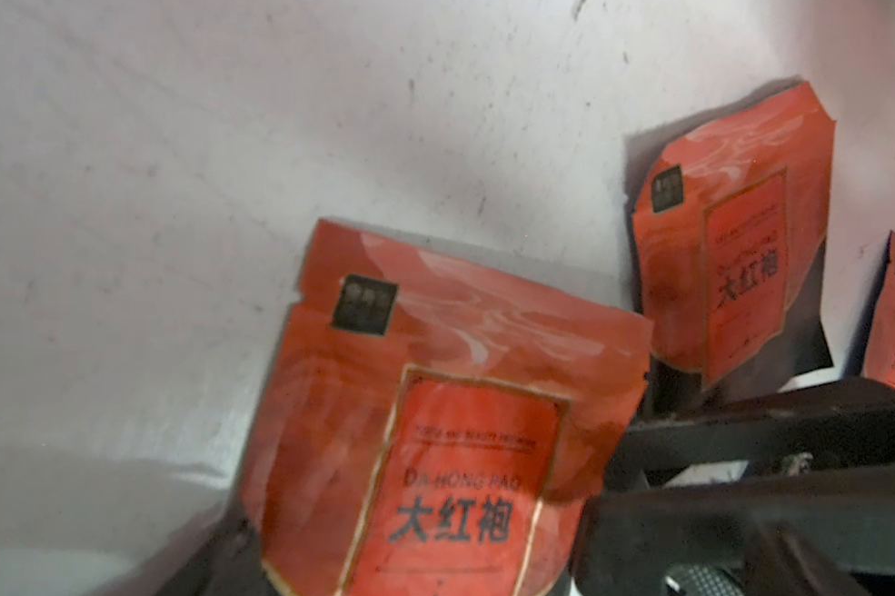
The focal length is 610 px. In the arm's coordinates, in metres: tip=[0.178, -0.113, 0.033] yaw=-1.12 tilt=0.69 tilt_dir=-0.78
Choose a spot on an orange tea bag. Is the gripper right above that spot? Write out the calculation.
Orange tea bag: at (439, 478)
Where the gripper would land: (439, 489)
Offset right in the image ≈ 0.001 m
Offset up in the image ≈ 0.002 m
Image right, in the arm's axes = (cos(yaw), sin(yaw)) = (cos(-1.12), sin(-1.12)) = (0.436, -0.900)
Image up, in the arm's axes = (-sin(yaw), cos(yaw)) = (0.900, 0.436)
Move = offset right × image right + offset up × image up = 0.001 × (0.436, -0.900) + 0.002 × (0.900, 0.436) = (0.002, 0.000) m
Goal = tip + move = (0.178, -0.113) + (0.002, 0.000) = (0.180, -0.113) m
Distance to move = √(0.002² + 0.000²) = 0.002 m
Lined up (within 0.02 m)? 0.002 < 0.02, so yes
